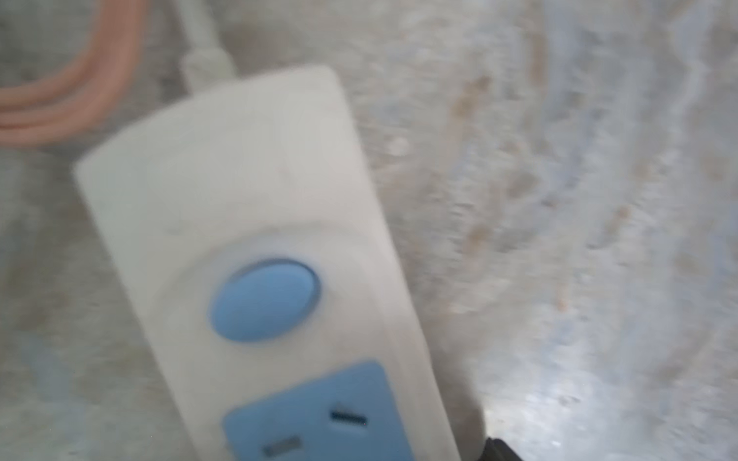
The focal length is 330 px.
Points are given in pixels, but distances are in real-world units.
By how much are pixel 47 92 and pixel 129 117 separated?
1.9 cm

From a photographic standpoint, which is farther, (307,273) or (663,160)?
(663,160)

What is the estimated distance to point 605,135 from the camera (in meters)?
0.094

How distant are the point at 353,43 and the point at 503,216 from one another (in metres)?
0.059

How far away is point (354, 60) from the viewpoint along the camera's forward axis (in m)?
0.090

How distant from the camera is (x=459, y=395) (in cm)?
9.5

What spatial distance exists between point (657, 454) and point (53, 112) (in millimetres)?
195

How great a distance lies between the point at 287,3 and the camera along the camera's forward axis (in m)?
0.088

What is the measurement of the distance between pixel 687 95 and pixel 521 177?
5.0 centimetres

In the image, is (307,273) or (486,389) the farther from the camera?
(486,389)

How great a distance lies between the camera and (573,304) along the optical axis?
96 mm

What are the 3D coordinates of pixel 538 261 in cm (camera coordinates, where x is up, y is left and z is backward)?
(-0.9, -4.9, -9.5)

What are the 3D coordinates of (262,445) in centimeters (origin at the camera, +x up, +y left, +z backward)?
(-3.8, 2.0, -5.9)

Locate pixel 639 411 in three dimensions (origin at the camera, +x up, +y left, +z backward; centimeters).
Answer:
(-5.3, -8.4, -9.8)

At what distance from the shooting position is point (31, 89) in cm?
8.4

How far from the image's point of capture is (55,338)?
8.8 cm

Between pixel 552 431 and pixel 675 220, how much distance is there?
0.224 feet

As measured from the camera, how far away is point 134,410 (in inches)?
3.54

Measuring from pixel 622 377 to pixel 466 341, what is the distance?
0.050 meters

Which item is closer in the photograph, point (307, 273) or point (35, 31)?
point (307, 273)

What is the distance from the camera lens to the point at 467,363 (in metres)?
0.095
